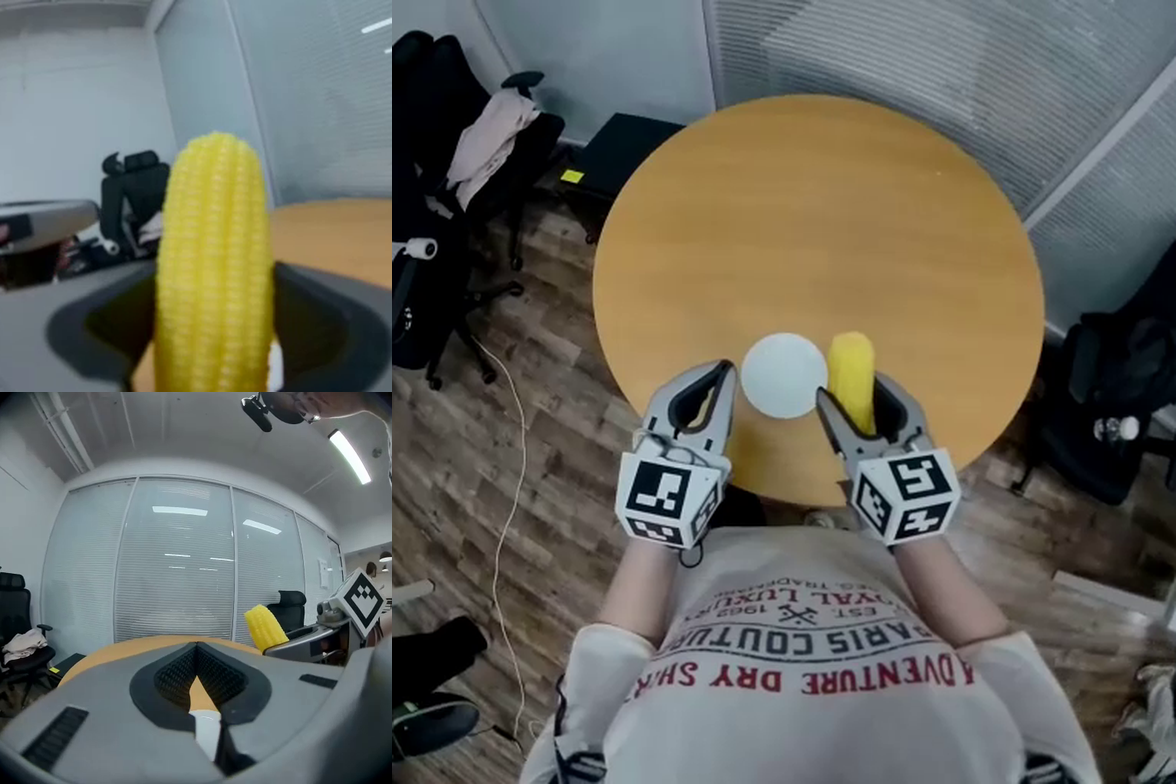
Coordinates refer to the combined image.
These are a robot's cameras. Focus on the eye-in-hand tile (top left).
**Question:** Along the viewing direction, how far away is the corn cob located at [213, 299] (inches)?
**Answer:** around 3.7 inches

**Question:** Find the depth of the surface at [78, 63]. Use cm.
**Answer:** around 161.8 centimetres

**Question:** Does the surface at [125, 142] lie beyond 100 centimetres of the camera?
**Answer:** yes

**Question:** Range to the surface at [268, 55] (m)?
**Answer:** around 0.825 metres

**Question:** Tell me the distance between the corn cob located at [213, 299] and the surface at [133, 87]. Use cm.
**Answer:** around 221.0 centimetres

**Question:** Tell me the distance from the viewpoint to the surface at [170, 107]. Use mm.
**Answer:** around 1879 millimetres

